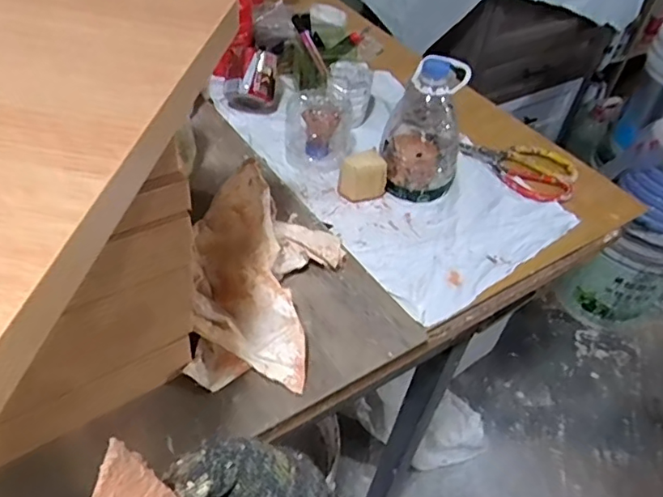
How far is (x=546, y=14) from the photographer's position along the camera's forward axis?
140.7 centimetres

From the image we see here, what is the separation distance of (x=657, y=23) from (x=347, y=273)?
1.805 meters

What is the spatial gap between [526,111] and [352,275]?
1.452m

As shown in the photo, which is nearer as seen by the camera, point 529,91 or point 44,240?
point 44,240

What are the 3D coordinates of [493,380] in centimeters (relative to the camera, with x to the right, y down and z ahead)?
(44.2, 36.0, 151.5)

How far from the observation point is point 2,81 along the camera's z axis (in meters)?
0.277

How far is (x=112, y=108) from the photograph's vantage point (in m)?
0.269

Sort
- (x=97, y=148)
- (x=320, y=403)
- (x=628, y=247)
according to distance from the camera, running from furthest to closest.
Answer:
(x=628, y=247) > (x=320, y=403) > (x=97, y=148)

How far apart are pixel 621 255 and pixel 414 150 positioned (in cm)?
105.5

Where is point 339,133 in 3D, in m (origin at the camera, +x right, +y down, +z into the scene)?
(0.011, -0.156, 0.749)

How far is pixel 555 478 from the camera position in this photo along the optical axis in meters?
1.364

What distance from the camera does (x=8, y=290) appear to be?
18.5 centimetres

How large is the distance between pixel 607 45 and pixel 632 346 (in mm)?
981

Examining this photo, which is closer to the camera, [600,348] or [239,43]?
[239,43]

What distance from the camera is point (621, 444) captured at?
1.456m

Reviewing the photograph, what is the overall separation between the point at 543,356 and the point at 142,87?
1535mm

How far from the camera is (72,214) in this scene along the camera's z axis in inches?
8.33

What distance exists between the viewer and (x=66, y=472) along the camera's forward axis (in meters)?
0.438

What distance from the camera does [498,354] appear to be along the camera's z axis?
5.169 ft

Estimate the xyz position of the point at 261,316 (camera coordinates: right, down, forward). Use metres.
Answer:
(-0.066, 0.064, 0.517)

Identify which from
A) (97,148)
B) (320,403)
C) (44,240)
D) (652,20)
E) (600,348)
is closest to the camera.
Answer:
(44,240)

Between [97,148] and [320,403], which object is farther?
[320,403]

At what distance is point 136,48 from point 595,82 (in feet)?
7.221
